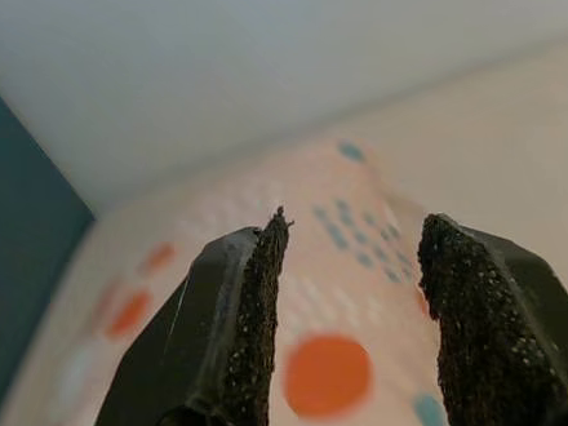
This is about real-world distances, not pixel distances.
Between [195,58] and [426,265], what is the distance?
84.4 cm

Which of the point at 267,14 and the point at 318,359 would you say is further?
the point at 267,14

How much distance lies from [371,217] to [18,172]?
0.668m

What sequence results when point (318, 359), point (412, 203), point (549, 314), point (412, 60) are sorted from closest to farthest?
point (549, 314), point (318, 359), point (412, 203), point (412, 60)

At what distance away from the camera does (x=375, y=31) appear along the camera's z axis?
851 mm

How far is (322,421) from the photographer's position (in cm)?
30.2

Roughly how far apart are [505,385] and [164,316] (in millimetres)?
46

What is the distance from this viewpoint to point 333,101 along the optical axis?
0.919m

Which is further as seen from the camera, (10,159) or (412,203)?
(10,159)

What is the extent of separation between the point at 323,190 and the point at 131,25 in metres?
0.544

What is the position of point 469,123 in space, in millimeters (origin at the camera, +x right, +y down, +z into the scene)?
(275, -134, 769)

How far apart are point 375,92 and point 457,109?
0.521ft

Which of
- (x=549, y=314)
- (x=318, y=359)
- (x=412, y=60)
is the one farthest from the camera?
(x=412, y=60)

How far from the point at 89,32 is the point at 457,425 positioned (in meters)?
0.926

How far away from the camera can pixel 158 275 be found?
0.482m

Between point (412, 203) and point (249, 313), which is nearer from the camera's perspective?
point (249, 313)

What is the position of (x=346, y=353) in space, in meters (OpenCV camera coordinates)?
(0.040, 0.089, 0.337)

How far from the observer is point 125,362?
0.225ft

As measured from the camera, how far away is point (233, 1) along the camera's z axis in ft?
2.743

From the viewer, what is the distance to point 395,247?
1.512ft

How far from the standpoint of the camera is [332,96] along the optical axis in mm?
913

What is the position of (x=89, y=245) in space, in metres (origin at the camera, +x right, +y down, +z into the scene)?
(-0.360, 0.060, 0.982)

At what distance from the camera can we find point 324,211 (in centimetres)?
46.5
